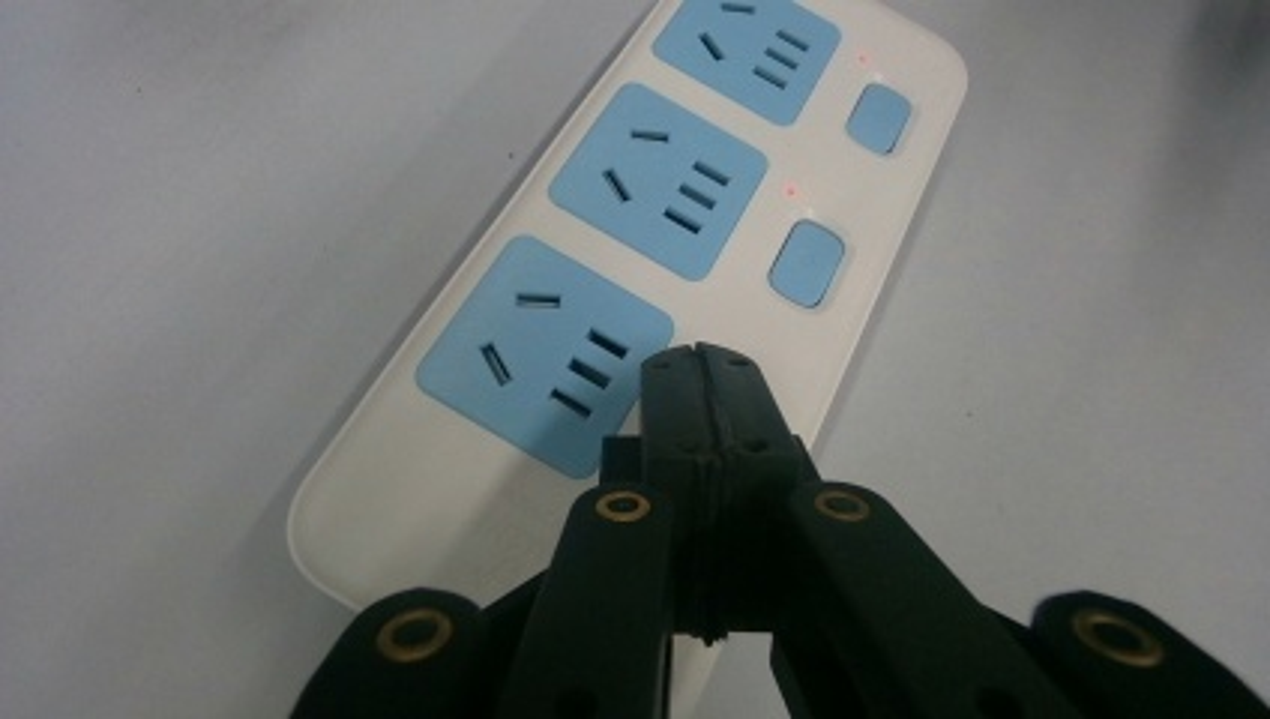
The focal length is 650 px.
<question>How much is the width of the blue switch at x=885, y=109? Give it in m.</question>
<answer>0.011 m.</answer>
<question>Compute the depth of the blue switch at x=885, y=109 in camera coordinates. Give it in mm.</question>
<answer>143 mm.</answer>
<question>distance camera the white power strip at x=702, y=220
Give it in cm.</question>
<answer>12.7 cm.</answer>
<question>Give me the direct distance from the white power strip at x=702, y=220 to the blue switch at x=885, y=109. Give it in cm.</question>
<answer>5.3 cm.</answer>
